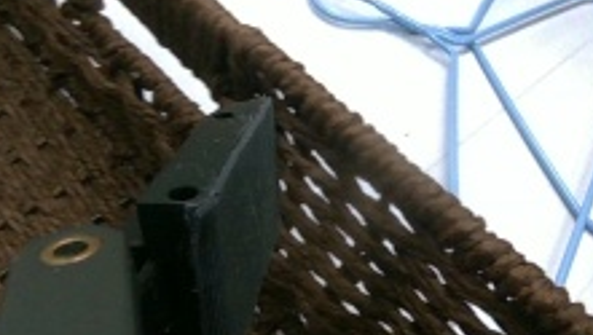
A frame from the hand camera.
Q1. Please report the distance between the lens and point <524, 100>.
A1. About 31.4cm.

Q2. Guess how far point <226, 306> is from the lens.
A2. About 8.7cm.

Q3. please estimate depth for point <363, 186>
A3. About 14.5cm.

